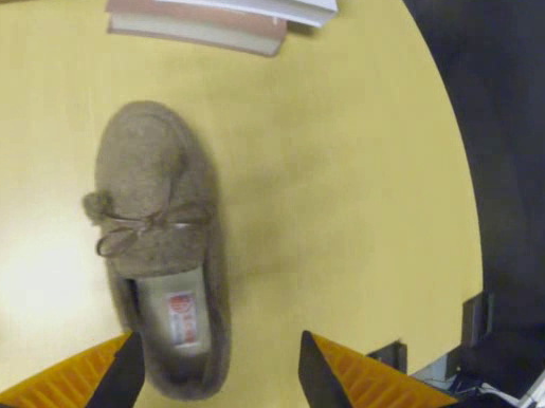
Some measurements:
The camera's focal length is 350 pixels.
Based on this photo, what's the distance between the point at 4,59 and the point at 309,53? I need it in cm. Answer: approximately 31.1 centimeters
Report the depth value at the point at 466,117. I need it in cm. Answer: approximately 83.6 centimeters
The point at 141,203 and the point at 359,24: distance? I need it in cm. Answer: approximately 36.6 centimeters
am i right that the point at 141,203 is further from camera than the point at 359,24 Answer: no
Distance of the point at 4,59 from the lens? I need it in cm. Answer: approximately 22.5 centimeters
